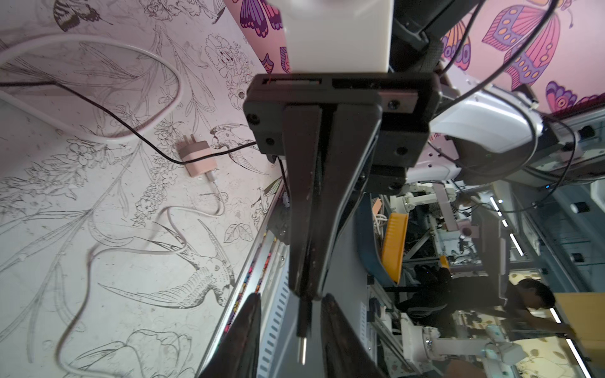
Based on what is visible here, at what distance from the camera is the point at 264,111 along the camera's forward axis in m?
0.11

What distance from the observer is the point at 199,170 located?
325mm

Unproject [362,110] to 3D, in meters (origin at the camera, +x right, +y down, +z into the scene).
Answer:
(0.033, -0.033, 0.099)

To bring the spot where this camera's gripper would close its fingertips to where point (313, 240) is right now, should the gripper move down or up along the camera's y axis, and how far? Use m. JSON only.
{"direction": "up", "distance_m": 0.029}

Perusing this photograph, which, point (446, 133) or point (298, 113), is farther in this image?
point (446, 133)

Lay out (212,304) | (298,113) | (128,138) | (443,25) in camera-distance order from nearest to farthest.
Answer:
(298,113), (443,25), (128,138), (212,304)

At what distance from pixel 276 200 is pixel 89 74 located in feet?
1.14

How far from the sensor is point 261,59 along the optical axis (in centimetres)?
62.6

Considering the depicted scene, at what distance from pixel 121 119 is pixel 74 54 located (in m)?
0.08

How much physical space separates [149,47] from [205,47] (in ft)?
0.42

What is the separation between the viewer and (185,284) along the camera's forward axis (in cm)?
28.6

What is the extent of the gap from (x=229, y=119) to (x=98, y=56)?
0.20m

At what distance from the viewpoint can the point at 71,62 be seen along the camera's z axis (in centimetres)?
25.3

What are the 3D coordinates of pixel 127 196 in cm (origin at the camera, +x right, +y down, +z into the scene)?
(-20.3, 1.3, 26.1)

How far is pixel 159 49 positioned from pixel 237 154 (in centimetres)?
20.4

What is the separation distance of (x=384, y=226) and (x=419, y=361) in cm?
47.5

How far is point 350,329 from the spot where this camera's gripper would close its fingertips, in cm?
3.1

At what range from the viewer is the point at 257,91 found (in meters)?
0.12

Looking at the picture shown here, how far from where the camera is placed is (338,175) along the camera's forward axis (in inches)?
3.64

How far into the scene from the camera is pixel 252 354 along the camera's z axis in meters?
0.08

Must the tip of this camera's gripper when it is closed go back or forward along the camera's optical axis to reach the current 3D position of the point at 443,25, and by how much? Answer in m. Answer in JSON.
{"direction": "forward", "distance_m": 0.043}

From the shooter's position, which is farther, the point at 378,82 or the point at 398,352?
the point at 398,352

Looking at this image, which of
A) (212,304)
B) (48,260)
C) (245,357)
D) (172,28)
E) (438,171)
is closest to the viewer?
(245,357)

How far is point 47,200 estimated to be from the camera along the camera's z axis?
0.680 ft

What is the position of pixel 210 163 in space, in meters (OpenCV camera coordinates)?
(-0.131, -0.033, 0.339)

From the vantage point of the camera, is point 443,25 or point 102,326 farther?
point 102,326

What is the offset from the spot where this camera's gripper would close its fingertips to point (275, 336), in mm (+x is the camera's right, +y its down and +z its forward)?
(-30, 201, 280)
